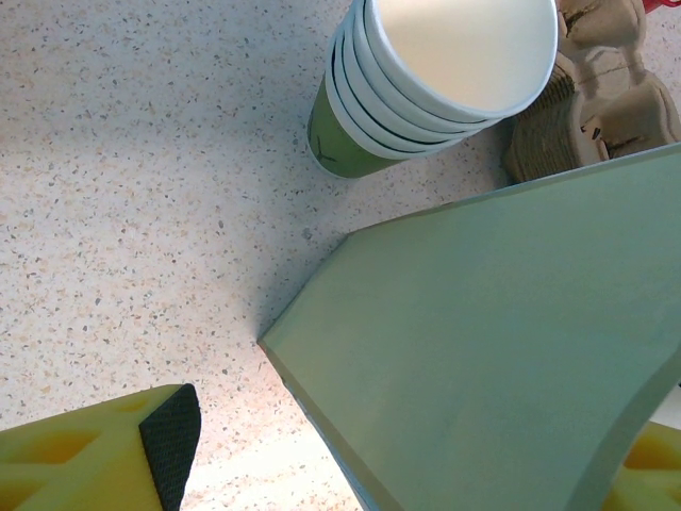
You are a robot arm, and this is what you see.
Point 562,158 lies at roughly 0.29 m from the camera.
From the camera's viewpoint, the farther of point 484,17 and point 311,428 is point 311,428.
The distance between the lens and point 268,278 is 0.31 m.
Measured from the camera, point 635,96 is 0.31 m away.
Seen from the camera, point 272,224 lies at a depth of 0.31 m.
